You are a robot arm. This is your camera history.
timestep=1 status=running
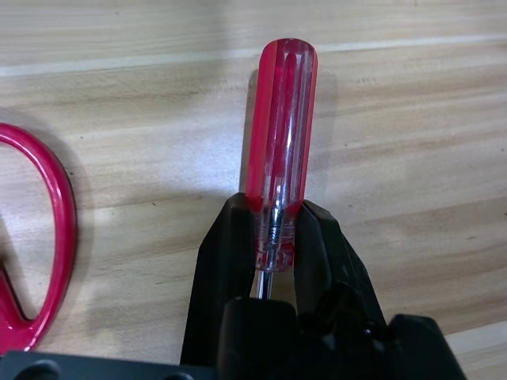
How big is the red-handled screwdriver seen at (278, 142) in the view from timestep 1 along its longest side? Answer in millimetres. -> The longest side of the red-handled screwdriver seen at (278, 142) in the view from timestep 1 is approximately 85 millimetres.
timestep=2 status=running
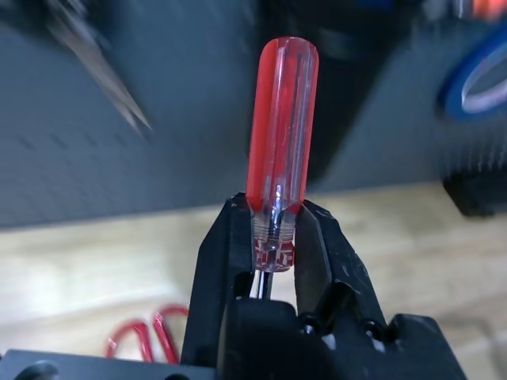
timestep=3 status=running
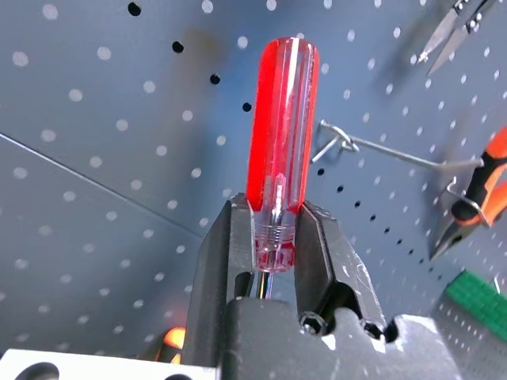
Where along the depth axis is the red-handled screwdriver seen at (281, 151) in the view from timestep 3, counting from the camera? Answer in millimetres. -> Measured from the camera, the red-handled screwdriver seen at (281, 151) in the view from timestep 3 is 105 millimetres away.
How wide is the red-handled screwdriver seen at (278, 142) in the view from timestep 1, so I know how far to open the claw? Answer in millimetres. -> For the red-handled screwdriver seen at (278, 142) in the view from timestep 1, the width is 20 millimetres.
